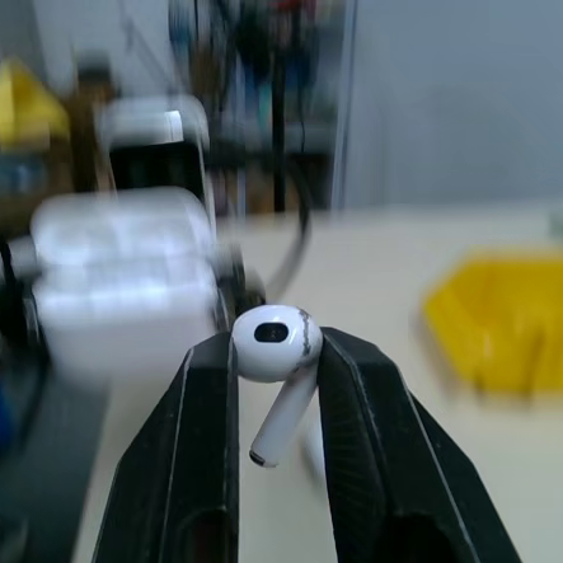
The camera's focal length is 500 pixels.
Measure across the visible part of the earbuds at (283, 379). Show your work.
Physical span ~ 2.8 cm
Endpoints: (272, 306), (292, 436)
Span in pixels = sqrt((292 - 272)**2 + (436 - 306)**2) = 132 px
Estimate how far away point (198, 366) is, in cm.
7.8
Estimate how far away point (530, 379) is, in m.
0.359
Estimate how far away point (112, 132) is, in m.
0.195
